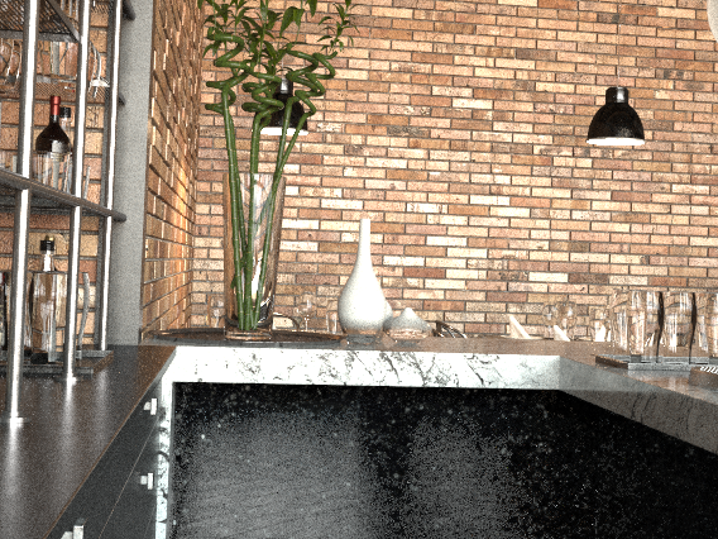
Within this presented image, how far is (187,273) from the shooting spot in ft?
21.3

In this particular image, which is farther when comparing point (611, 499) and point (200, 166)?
point (200, 166)

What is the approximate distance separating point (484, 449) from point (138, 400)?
174cm

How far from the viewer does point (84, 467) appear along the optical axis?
1363mm

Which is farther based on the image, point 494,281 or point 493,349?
point 494,281

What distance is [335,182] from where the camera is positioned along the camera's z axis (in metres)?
7.45

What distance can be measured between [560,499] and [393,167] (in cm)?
420

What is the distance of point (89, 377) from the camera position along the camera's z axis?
7.65 feet

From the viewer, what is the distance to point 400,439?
349 cm

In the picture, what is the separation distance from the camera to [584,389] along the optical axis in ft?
10.1

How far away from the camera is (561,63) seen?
7.60m

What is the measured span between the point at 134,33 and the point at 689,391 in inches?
71.3

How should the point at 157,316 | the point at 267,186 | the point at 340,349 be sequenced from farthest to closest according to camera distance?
the point at 157,316
the point at 267,186
the point at 340,349

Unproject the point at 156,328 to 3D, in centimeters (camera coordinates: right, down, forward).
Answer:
(-72, 21, 407)

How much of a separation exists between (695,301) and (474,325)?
4.48m

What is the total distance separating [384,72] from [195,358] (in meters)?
4.58

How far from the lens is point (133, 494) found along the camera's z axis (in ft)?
7.85

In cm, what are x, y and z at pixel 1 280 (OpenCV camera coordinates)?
(-75, 2, 240)

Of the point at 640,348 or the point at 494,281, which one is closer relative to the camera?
the point at 640,348

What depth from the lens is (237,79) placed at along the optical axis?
3.57m

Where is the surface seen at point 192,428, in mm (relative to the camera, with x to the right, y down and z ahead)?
(-498, 476, 3417)

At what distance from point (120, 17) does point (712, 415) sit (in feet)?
5.60

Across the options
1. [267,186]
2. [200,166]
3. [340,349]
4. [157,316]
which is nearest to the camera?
[340,349]
